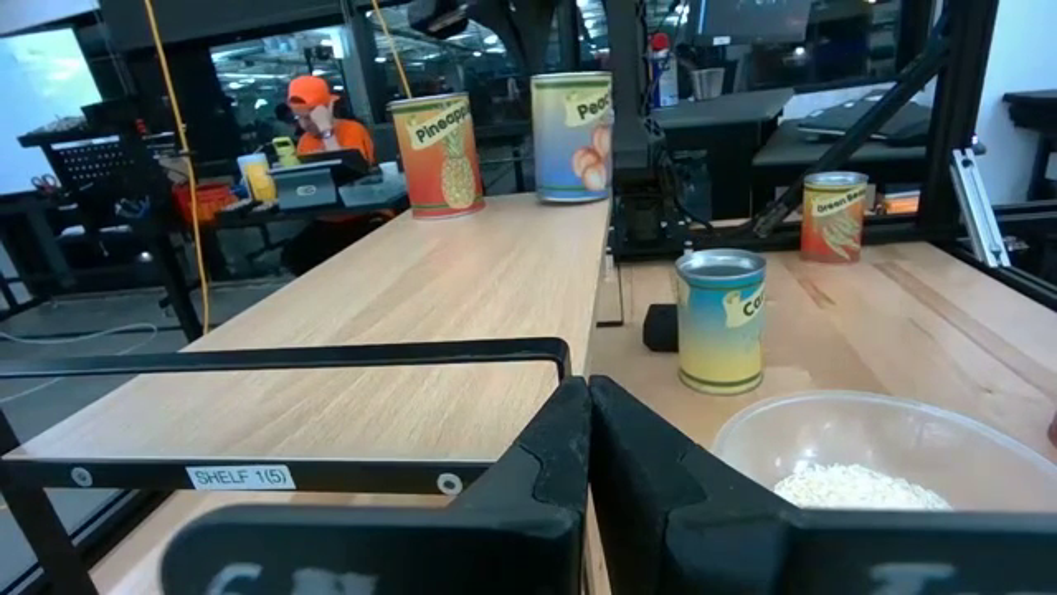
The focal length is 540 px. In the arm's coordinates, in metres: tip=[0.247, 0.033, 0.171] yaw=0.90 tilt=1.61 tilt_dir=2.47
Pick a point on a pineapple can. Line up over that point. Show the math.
Pineapple can: at (431, 118)
Going straight down, the gripper lands at: (592, 518)
Gap right in the image: about -0.088 m
Gap up in the image: about 0.362 m
Image right, in the arm's axes = (cos(yaw), sin(yaw)) = (cos(0.90), sin(0.90)) = (0.622, 0.783)
Image up, in the arm's axes = (-sin(yaw), cos(yaw)) = (-0.783, 0.622)
Move = gap right * image right + gap up * image up = -0.088 * (0.622, 0.783) + 0.362 * (-0.783, 0.622) = (-0.338, 0.156) m
New position = tip + move = (0.247, 0.033) + (-0.338, 0.156) = (-0.091, 0.189) m
Length of the move = sqrt((-0.338)^2 + 0.156^2) = 0.372 m
Lined up already (within 0.02 m)? 0.372 >= 0.02, so no
